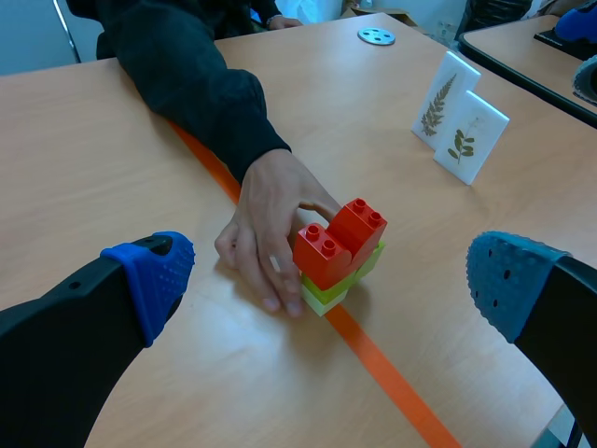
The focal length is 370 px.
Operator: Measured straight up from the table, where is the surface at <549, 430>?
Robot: 0 cm.
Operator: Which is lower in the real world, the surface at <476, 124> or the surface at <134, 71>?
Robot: The surface at <134, 71>.
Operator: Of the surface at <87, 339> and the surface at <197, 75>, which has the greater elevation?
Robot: The surface at <87, 339>.
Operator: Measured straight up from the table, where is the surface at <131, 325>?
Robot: 20 cm.
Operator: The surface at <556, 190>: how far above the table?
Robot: 0 cm.
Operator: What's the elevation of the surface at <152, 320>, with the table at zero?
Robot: 19 cm.
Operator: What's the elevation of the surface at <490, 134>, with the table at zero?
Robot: 7 cm.
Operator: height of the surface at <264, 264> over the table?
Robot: 3 cm.
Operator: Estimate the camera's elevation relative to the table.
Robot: 29 cm.
